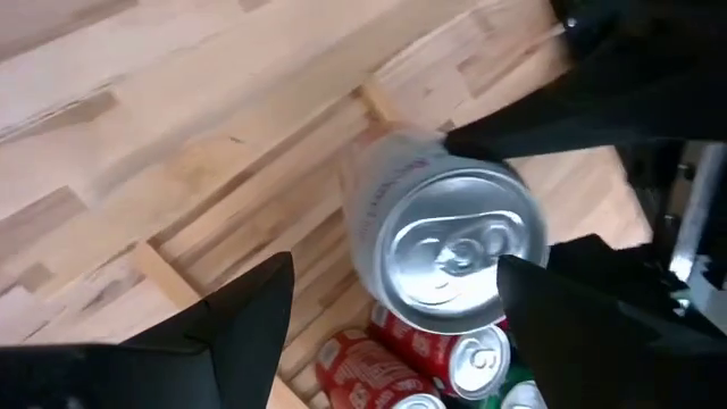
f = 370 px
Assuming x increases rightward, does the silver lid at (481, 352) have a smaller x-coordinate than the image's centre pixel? no
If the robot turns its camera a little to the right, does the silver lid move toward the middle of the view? yes
